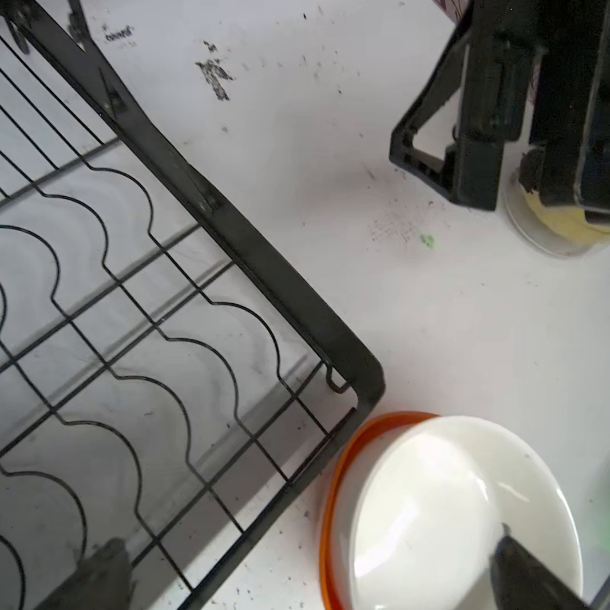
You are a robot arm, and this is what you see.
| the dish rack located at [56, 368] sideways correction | 143 millimeters to the left |
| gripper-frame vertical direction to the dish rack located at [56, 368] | down |
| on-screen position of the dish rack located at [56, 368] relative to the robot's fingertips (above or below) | above |
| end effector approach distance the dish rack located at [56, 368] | 132 millimeters |
